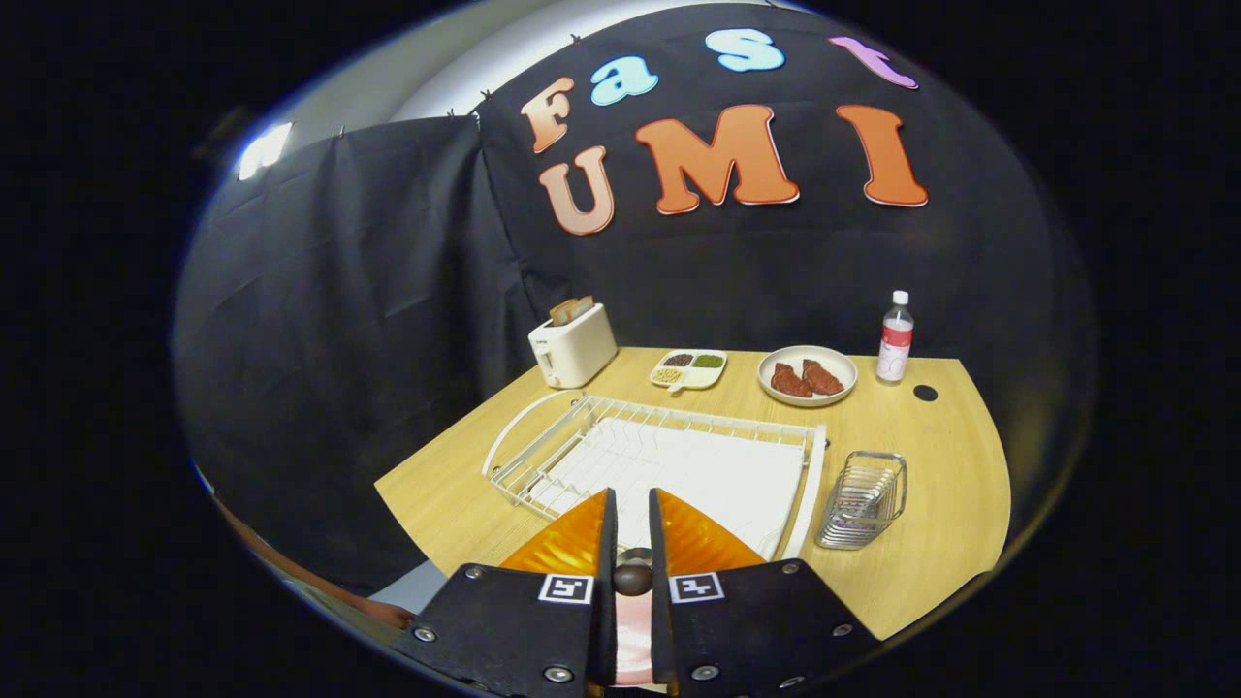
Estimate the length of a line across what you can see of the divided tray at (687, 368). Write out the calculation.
True size: about 15.7 cm
Edge pixels: (652, 371), (722, 371)
Apparent size = 722 - 652 = 70 px
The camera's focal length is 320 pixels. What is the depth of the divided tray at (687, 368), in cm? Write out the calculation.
Depth = focal length * true size / apparent size = 320 * 15.7 / 70 = 71.8 cm
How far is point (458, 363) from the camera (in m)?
1.032
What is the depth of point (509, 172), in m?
0.903
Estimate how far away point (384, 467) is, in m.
0.826
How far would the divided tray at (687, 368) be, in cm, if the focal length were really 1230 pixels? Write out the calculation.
Depth = focal length * true size / apparent size = 1230 * 15.7 / 70 = 275.9 cm
